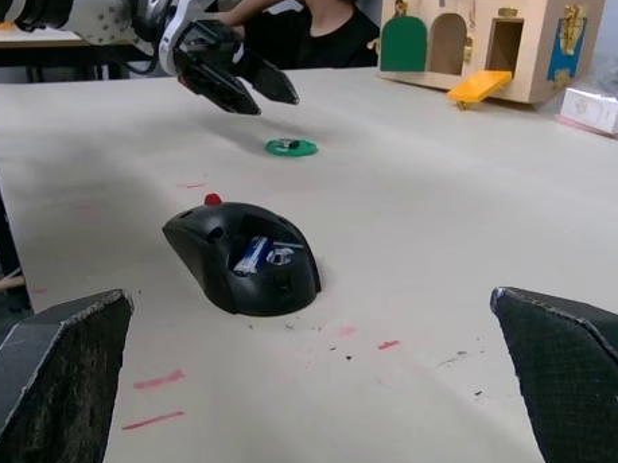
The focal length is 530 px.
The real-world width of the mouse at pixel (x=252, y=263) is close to 5.9 cm.
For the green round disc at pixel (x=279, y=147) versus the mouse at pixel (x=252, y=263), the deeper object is the green round disc.
